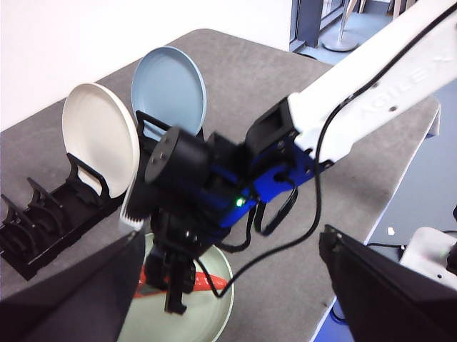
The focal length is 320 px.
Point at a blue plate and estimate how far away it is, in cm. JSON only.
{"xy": [168, 88], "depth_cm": 64.7}
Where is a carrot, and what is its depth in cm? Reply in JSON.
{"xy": [203, 282], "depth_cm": 46.0}
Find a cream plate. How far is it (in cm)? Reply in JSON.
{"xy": [99, 139], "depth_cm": 57.8}
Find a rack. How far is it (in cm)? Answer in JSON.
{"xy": [43, 234], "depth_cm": 52.1}
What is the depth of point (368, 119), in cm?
28.4
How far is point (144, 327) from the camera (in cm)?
43.7
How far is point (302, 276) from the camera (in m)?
0.481
